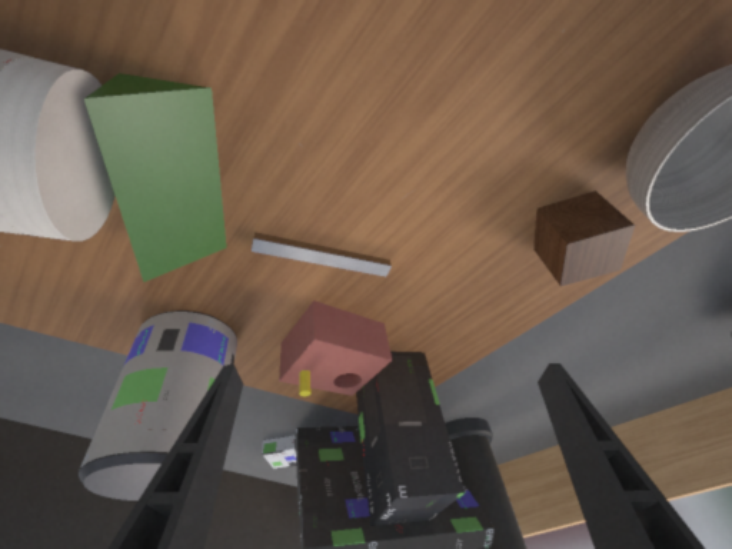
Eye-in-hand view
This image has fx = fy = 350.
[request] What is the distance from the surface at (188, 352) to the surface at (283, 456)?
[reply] 27.5 centimetres
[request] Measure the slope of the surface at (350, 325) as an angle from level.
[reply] 90°
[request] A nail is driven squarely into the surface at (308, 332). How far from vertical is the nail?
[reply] 90°
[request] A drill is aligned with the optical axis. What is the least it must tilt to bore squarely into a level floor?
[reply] 44°
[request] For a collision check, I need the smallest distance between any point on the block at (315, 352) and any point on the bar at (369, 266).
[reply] 4.5 centimetres
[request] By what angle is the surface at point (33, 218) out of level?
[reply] 13°
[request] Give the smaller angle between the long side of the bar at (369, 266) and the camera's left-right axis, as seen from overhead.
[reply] 20°
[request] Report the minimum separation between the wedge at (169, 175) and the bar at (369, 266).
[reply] 1.7 centimetres
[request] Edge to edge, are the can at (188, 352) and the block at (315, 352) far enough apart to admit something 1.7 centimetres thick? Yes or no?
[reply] yes
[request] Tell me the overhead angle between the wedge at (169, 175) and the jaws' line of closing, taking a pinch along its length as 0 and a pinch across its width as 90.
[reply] 78°
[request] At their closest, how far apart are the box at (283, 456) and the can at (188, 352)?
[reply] 18.7 centimetres
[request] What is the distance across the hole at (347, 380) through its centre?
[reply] 2.4 centimetres
